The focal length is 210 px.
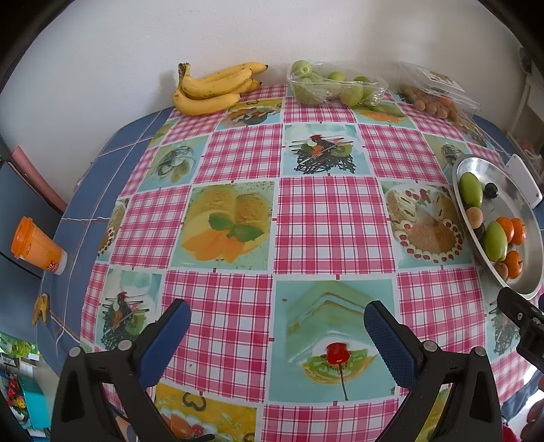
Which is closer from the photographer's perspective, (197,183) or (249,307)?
(249,307)

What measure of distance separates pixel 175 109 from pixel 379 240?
55.8cm

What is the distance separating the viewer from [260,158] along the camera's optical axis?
274mm

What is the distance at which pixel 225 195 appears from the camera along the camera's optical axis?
0.824ft

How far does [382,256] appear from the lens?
189 millimetres

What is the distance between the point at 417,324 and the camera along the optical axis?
0.498 ft

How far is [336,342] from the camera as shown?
0.16 metres

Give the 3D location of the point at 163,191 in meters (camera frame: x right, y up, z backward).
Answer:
(-0.166, 0.070, -0.274)

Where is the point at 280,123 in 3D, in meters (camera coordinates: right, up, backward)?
(0.008, 0.189, -0.306)

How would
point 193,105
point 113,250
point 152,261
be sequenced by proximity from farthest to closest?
point 193,105 → point 113,250 → point 152,261

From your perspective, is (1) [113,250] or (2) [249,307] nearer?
(2) [249,307]

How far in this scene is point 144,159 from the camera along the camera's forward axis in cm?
33.2

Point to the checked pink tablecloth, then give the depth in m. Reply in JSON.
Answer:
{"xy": [333, 211], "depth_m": 0.220}

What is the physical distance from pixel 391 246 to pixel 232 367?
0.637ft

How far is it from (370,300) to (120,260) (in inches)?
12.17

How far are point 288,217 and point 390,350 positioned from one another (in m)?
0.17

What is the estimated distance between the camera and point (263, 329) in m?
0.17

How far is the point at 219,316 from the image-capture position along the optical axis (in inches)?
7.27
